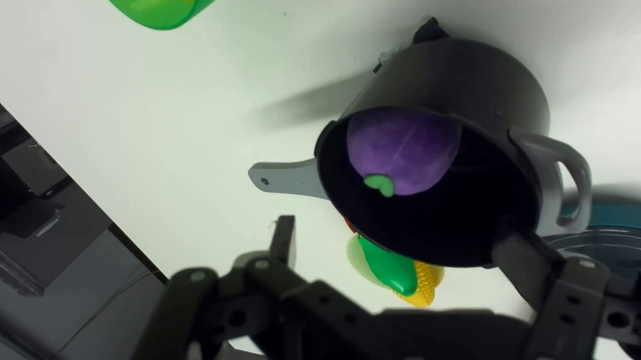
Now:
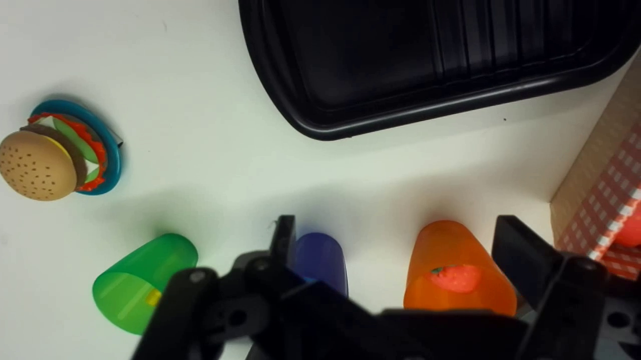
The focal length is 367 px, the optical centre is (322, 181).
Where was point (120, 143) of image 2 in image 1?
out of view
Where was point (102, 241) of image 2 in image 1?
out of view
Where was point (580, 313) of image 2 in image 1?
on the gripper
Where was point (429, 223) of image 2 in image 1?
out of view
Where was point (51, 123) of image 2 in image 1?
out of view
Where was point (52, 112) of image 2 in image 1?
out of view
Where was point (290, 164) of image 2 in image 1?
out of view
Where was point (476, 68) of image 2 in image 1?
out of view
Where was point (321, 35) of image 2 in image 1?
out of view
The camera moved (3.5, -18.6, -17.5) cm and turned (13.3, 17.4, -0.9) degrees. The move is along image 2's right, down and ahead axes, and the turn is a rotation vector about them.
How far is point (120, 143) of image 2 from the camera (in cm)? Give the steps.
In image 1: out of view, so can't triangulate
Depth ≈ 35.5 cm
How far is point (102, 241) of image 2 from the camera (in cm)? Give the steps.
In image 1: out of view, so can't triangulate
Depth ≈ 41.9 cm
